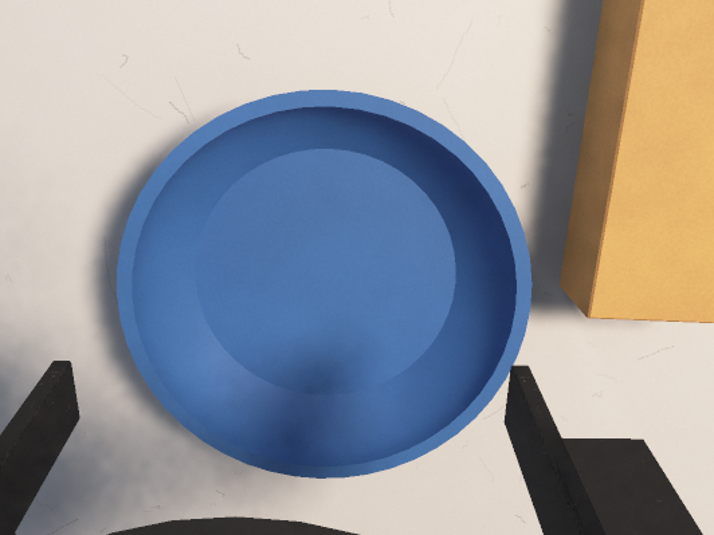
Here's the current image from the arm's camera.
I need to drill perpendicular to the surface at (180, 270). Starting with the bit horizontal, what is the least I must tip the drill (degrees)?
45 degrees
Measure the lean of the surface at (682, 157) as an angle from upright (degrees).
90 degrees
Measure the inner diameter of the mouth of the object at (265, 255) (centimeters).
10.9 centimeters
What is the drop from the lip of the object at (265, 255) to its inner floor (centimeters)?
2.0 centimeters
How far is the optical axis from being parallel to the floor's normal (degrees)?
18 degrees
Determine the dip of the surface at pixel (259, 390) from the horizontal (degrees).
44 degrees
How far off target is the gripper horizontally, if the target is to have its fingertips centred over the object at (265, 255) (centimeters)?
0.7 centimeters
